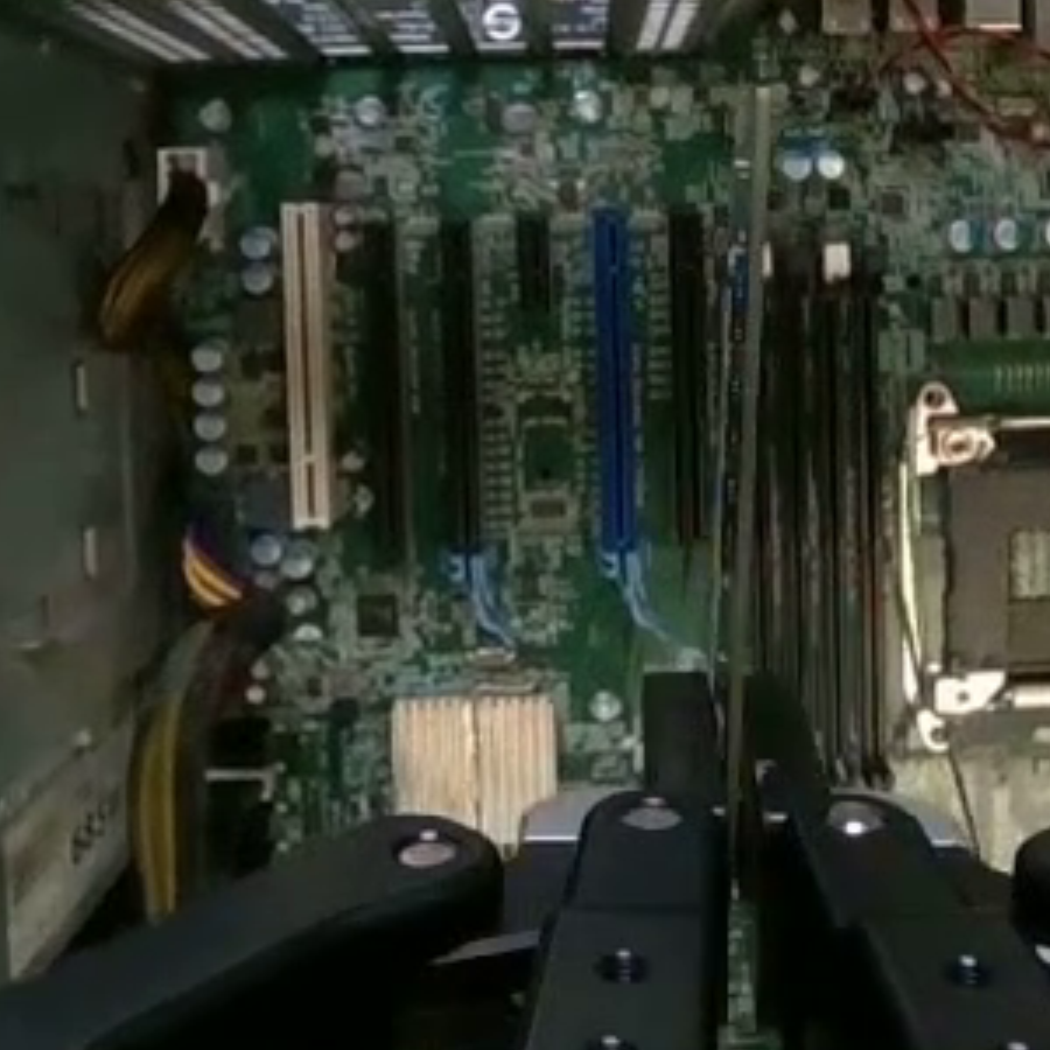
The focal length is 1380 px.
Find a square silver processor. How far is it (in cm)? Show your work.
Position in the image: (1023, 610)
Edges: (1039, 414), (1039, 708)
Size in pixels = 708 - 414 = 294 px
True size ≈ 8.2 cm
Distance = focal length * true size / size in pixels = 1380 * 8.2 / 294 = 38.5 cm
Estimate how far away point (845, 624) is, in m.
0.38
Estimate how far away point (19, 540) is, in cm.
27.9
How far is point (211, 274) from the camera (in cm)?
37.4
